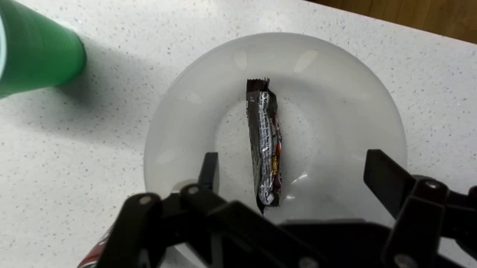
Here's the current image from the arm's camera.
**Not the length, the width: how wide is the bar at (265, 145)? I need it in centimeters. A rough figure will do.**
3 centimeters

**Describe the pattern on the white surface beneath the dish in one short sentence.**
The white surface is covered in small dark specks.

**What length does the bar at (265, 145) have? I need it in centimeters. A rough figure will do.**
12 centimeters

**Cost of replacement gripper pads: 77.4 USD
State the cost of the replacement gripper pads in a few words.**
77.4 USD

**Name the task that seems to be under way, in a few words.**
Picking up or placing a wrapped bar

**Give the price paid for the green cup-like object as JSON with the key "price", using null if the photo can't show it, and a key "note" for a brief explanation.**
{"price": null, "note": "The photo can't show what was paid for it."}

